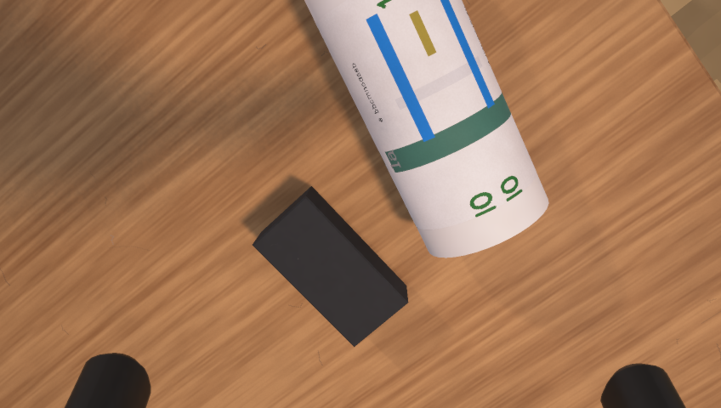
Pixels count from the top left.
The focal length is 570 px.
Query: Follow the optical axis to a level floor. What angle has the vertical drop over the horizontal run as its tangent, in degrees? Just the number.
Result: 76
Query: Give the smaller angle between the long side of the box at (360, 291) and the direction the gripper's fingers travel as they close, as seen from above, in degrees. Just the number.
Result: 45
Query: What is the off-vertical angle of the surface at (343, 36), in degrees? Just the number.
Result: 46
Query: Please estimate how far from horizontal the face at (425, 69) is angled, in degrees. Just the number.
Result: 5
